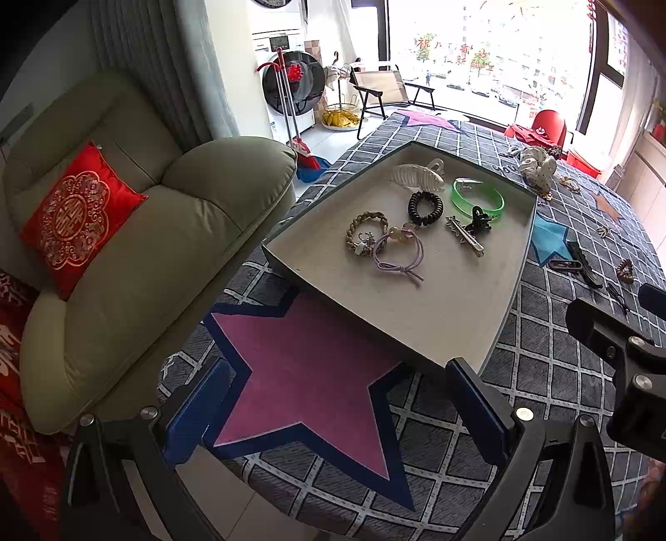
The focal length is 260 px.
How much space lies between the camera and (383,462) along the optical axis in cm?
14.5

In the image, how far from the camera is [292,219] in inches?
9.67

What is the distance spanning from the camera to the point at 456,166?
0.317 meters

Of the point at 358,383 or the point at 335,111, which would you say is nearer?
the point at 358,383

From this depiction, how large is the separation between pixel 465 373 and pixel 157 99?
1.157m

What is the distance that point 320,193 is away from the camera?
0.328 m

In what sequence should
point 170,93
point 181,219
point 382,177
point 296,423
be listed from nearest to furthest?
point 296,423 < point 382,177 < point 181,219 < point 170,93

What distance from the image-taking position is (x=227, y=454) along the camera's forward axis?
151mm

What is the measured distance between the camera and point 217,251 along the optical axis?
1.584 ft

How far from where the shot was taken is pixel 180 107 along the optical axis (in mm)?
633

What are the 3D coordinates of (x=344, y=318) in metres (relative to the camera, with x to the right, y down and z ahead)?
(0.007, 0.026, 0.202)

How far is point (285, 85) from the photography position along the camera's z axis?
0.928 metres

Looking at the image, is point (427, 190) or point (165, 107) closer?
point (427, 190)

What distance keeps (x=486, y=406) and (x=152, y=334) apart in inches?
22.07

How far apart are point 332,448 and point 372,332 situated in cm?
9.0

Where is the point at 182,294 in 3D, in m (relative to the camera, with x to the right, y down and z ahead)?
(-0.309, 0.019, 0.452)

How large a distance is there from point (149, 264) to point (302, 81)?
166.3cm

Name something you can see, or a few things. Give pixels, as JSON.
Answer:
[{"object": "tray", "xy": [505, 310]}]
